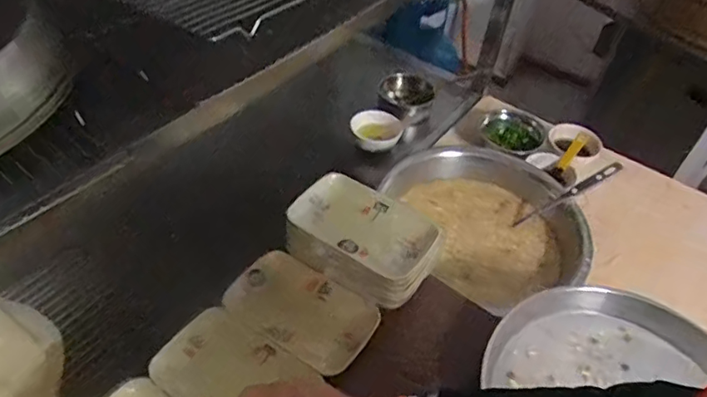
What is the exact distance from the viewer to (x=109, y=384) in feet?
2.57

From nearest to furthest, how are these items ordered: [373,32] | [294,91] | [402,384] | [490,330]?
[402,384] → [490,330] → [294,91] → [373,32]

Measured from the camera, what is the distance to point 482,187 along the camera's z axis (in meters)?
1.04

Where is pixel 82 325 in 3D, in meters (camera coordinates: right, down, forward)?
(-0.401, 0.188, 0.801)

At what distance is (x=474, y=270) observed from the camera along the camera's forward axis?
920mm

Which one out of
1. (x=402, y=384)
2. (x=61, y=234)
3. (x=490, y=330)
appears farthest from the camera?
(x=61, y=234)

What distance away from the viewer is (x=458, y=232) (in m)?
0.95

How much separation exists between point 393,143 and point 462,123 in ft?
1.02

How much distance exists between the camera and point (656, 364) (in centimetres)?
70.6

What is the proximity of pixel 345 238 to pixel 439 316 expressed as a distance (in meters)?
0.16

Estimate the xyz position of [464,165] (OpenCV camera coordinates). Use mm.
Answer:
(214, -63, 1044)

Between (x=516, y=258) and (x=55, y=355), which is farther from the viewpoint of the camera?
(x=516, y=258)

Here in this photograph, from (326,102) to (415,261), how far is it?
0.50m

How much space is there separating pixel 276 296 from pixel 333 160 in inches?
18.44

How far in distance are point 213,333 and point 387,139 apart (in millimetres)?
598

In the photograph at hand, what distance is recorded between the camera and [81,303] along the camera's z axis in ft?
2.73

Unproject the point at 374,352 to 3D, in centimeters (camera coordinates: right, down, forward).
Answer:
(2.6, 19.2, 67.5)

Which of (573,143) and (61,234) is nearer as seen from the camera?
(61,234)

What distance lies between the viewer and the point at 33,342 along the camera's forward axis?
0.77 metres

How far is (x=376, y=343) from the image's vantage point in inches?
26.87

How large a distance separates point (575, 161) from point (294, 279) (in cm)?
68.4

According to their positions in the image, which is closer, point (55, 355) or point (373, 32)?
point (55, 355)

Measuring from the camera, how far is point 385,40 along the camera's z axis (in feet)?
4.87
